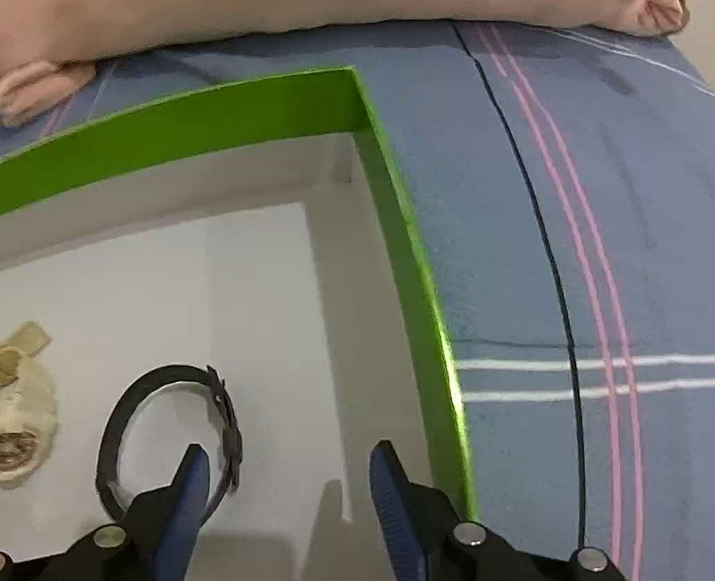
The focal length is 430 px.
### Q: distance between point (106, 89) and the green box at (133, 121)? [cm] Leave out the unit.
17.3

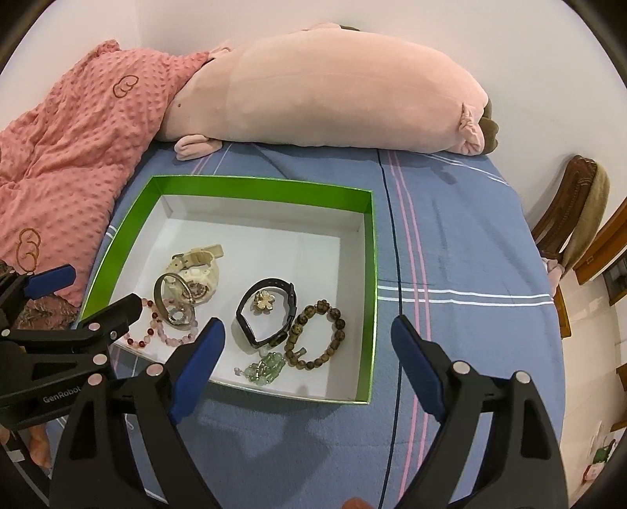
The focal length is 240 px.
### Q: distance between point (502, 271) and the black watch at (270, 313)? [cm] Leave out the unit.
33.9

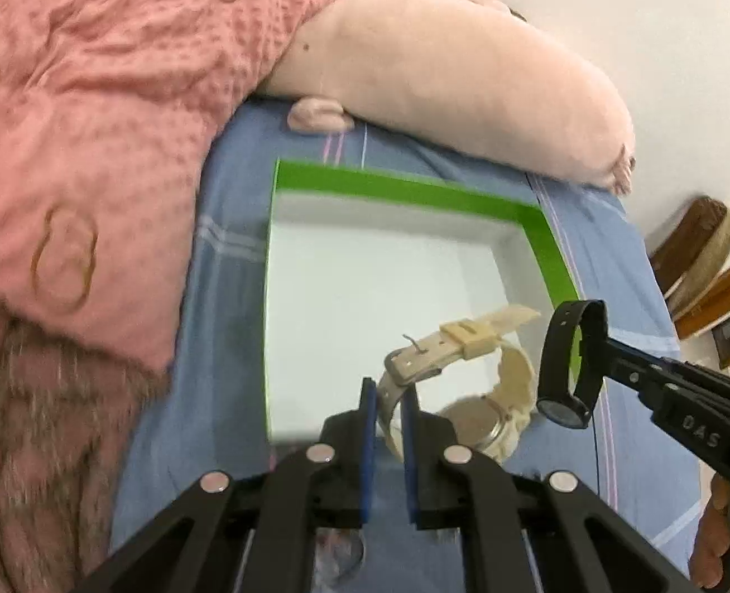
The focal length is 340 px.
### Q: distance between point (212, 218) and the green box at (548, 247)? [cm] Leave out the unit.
33.3

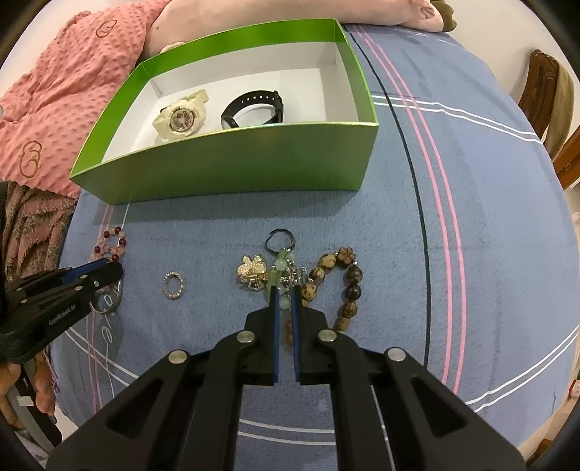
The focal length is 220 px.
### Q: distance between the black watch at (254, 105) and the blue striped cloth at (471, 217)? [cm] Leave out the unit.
24.7

